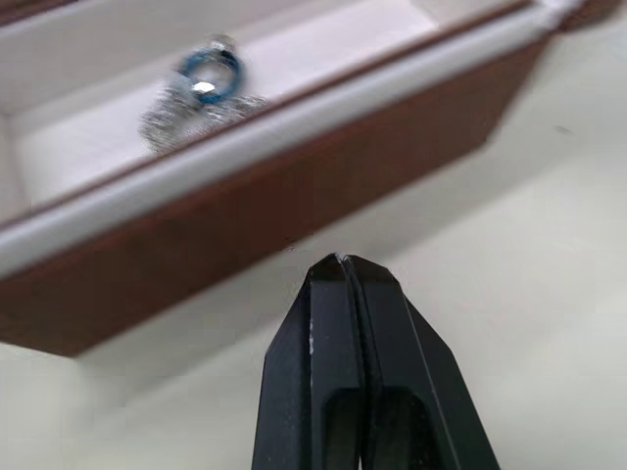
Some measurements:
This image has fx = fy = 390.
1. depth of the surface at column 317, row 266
About 8.1 cm.
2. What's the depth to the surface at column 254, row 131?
About 8.5 cm.
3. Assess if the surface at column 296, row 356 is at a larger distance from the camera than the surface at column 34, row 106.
No.
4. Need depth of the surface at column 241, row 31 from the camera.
About 18.0 cm.
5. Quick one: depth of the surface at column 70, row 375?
About 11.6 cm.
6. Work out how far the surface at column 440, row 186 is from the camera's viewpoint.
About 14.5 cm.
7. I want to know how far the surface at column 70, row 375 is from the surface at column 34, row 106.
About 12.1 cm.
